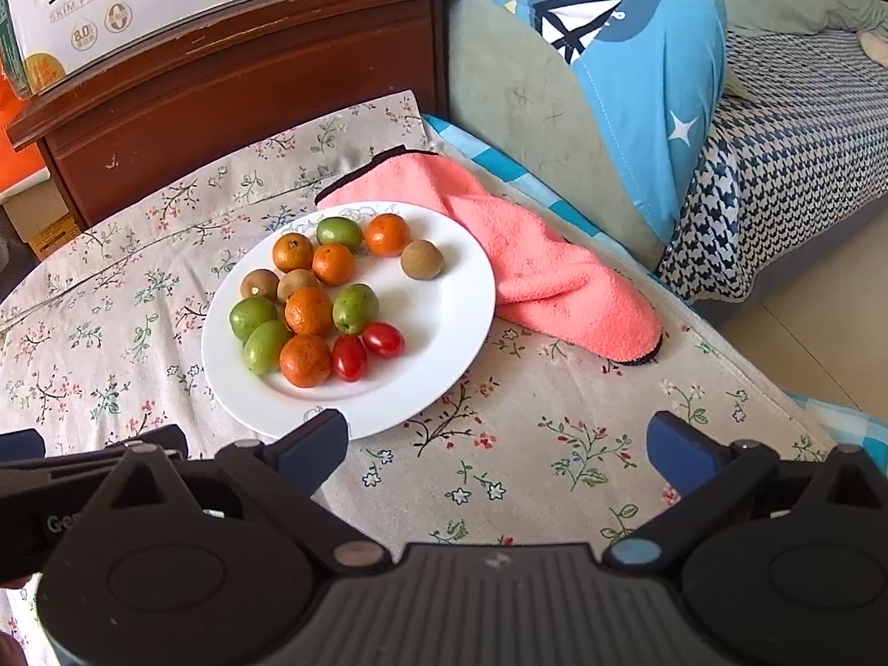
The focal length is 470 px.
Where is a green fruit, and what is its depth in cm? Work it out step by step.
Position in the image: (356, 305)
Edge pixels: (335, 324), (374, 292)
Apparent size = √((374 − 335)² + (324 − 292)²) = 50 px
Actual size ≈ 3.1 cm
Depth = focal length × actual size / apparent size = 470 × 3.1 / 50 = 29.1 cm
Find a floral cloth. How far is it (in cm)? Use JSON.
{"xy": [532, 451], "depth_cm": 25.1}
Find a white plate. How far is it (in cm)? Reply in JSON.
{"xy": [444, 316], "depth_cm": 29.3}
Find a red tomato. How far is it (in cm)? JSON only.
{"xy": [381, 339], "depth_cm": 26.9}
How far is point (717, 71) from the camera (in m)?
0.27
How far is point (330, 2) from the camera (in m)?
0.36
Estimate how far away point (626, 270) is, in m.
0.35
